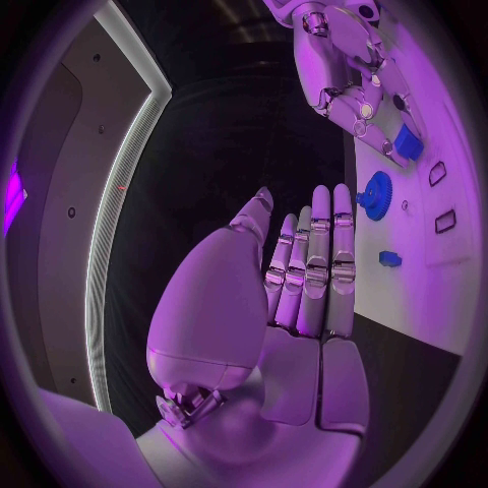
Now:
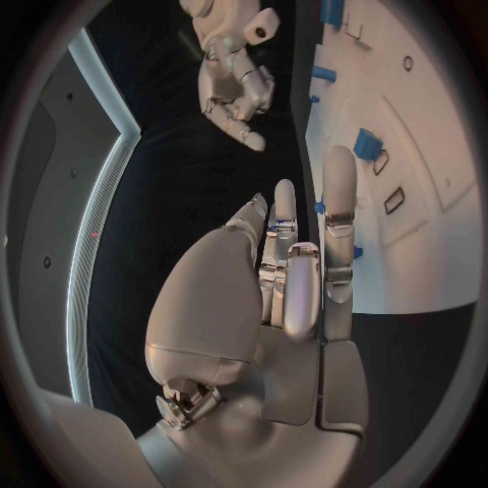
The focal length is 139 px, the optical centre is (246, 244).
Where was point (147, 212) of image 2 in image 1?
[177, 170]
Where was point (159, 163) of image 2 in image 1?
[191, 122]
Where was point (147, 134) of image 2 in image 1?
[179, 93]
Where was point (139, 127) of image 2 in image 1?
[170, 86]
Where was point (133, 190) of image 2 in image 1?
[163, 147]
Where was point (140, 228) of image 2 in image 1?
[168, 185]
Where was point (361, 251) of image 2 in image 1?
[400, 261]
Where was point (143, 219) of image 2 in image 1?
[172, 176]
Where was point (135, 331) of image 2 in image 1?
[154, 284]
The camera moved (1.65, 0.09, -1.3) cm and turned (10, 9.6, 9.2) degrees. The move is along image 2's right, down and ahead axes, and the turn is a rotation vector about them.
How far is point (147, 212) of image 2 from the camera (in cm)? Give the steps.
Same point in image 1: (177, 170)
Lens distortion: too large to triangulate
Estimated depth ≈ 74.6 cm
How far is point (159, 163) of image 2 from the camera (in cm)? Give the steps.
Same point in image 1: (191, 122)
Lens distortion: too large to triangulate
Estimated depth ≈ 84.6 cm
